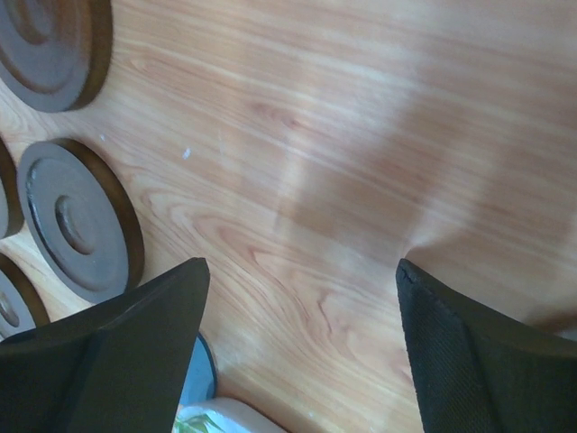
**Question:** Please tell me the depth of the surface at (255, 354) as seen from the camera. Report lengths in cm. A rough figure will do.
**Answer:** 21 centimetres

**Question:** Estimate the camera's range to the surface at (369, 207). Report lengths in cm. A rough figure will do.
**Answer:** 15 centimetres

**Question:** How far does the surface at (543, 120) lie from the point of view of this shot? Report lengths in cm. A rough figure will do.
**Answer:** 11 centimetres

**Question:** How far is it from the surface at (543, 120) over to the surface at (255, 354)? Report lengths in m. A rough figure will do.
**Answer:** 0.18 metres

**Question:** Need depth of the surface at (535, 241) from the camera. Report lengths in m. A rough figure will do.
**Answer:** 0.12 metres

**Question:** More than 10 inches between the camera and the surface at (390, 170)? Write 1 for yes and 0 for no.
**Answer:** 0

